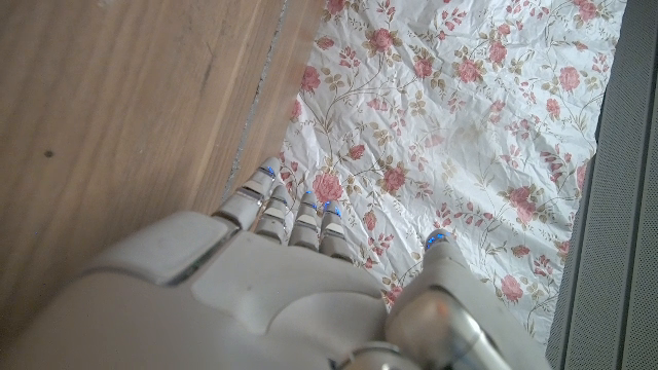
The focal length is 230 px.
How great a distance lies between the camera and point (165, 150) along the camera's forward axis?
162 mm

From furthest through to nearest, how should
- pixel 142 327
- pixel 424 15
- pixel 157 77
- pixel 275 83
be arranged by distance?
pixel 424 15, pixel 275 83, pixel 157 77, pixel 142 327

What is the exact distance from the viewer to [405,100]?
59.4 cm

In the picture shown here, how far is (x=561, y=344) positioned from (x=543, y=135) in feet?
3.814

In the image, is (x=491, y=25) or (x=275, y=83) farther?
(x=491, y=25)

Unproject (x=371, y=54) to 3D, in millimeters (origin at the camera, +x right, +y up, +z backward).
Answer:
(99, 326, -587)

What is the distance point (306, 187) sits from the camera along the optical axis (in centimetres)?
56.5

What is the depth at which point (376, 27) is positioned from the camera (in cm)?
58.6

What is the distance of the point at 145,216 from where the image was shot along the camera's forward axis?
161mm

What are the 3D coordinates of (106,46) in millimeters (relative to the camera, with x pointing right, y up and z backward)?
(-104, 62, -105)

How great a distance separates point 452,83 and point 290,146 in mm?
443

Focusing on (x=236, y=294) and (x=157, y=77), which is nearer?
(x=236, y=294)

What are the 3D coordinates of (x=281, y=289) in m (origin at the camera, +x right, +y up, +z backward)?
(-0.015, -0.025, -0.065)

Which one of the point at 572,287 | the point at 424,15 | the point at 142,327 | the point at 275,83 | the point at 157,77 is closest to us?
the point at 142,327

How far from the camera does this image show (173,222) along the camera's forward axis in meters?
0.068

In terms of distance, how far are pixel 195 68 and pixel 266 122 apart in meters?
0.218

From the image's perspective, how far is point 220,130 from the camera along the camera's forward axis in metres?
0.235

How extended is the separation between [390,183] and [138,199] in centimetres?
51.9

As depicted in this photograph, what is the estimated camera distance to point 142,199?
0.154 meters

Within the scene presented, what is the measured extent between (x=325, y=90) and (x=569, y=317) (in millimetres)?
1576

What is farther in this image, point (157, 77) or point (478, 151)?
point (478, 151)

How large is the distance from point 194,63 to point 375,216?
18.99 inches

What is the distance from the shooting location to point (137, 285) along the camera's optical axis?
5.1 cm
